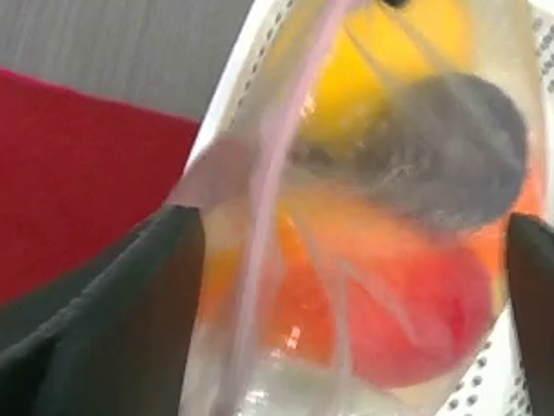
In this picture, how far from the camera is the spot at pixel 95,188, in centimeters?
About 45.5 cm
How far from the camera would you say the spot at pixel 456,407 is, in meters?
About 0.452 m
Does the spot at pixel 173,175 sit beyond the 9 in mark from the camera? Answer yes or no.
Yes
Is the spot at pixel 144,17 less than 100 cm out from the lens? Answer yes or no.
Yes
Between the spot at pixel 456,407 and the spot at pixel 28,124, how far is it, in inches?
About 12.7 in
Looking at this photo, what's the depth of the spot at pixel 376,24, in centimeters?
About 14.6 cm
